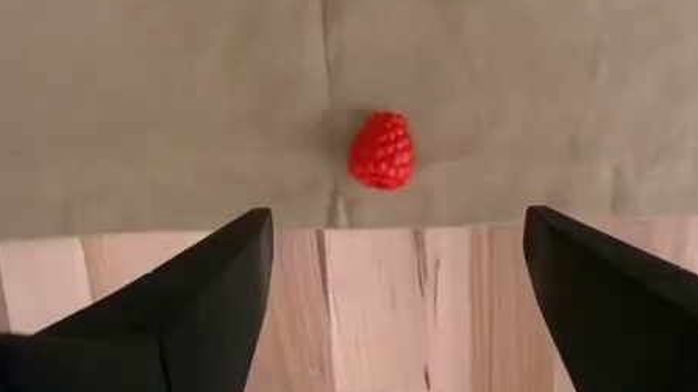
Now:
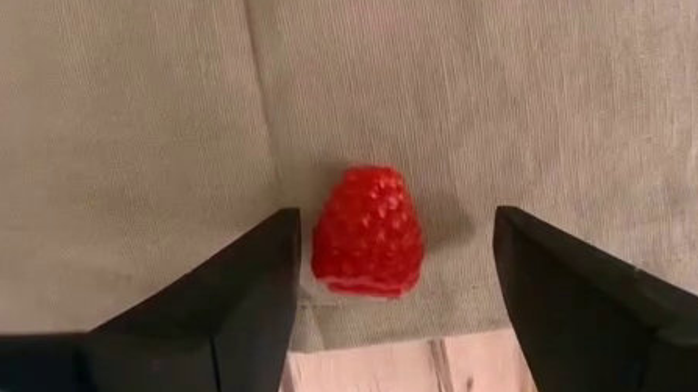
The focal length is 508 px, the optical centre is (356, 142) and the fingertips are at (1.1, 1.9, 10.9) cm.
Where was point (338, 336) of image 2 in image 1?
[357, 220]
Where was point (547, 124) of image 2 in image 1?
[498, 98]
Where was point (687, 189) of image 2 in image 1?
[582, 148]
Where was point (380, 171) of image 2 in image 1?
[394, 115]
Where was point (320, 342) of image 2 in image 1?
[346, 223]
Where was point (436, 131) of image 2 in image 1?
[430, 95]
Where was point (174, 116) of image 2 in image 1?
[272, 73]
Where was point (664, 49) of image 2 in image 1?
[571, 59]
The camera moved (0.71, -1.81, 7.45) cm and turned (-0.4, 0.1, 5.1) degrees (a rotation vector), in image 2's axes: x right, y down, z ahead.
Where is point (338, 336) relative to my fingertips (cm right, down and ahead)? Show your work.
In image 1: (357, 220)
Lens distortion: small
Without the rotation = (357, 220) rotated by (0.4, -0.1, -5.1) degrees = (363, 216)
Disparity in y = 216 - 336 = -120 px
Pixels from centre = 216 - 142 = 74 px
Depth = (focal length · move down - pixels from centre · move ahead) / disparity = (508 · (-1.81) - 74 · 7.45) / (-120) = (-919.48 - 551.3) / (-120) = -1470.78 / (-120) = 12.3 cm
Right of the camera = (x - centre x) · depth / focal length = (338 - 356) · 12.3 / 508 = -0.4 cm
Down from the camera = (y - centre y) · depth / focal length = (336 - 142) · 12.3 / 508 = 4.7 cm
Offset = (right, down, depth) - fingertips = (-0.4, 4.7, 12.3) - (1.1, 1.9, 10.9) = (-1.5, 2.8, 1.4) cm
Between the fingers? no
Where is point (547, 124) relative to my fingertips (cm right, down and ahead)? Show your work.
In image 1: (498, 98)
Lens distortion: small
Without the rotation = (498, 98) rotated by (0.4, -0.1, -5.1) degrees = (493, 82)
Disparity in x = 493 - 547 = -54 px
Pixels from centre = 493 - 356 = 137 px
Depth = (focal length · move right - pixels from centre · move ahead) / disparity = (508 · 0.71 - 137 · 7.45) / (-54) = (360.68 - 1020.65) / (-54) = -659.97 / (-54) = 12.2 cm
Right of the camera = (x - centre x) · depth / focal length = (547 - 356) · 12.2 / 508 = 4.6 cm
Down from the camera = (y - centre y) · depth / focal length = (124 - 142) · 12.2 / 508 = -0.4 cm
Offset = (right, down, depth) - fingertips = (4.6, -0.4, 12.2) - (1.1, 1.9, 10.9) = (3.5, -2.3, 1.3) cm
Between the fingers? no
